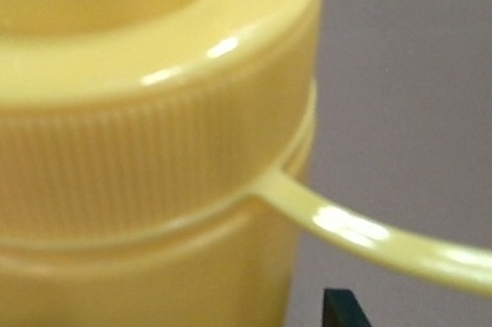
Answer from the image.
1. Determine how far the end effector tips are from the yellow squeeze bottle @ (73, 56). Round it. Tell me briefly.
11 cm.
